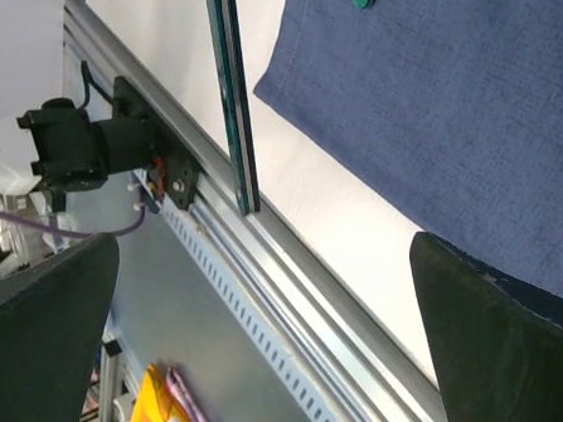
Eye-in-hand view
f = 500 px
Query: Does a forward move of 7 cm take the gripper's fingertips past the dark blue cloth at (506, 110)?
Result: nope
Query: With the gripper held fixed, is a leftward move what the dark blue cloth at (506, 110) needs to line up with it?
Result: yep
